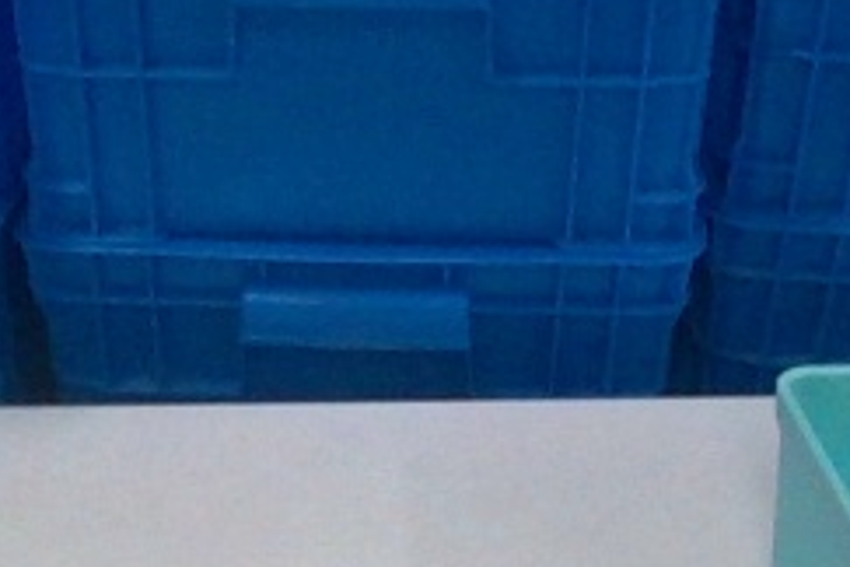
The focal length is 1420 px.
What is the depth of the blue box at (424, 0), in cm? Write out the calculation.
Actual size ≈ 28.6 cm
Endpoints: (15, 0), (718, 0)
Apparent size = 718 − 15 = 703 px
Distance = focal length × actual size / apparent size = 1420 × 28.6 / 703 = 57.8 cm
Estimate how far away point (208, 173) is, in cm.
61.4
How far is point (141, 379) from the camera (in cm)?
66.7
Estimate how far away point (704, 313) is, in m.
0.704
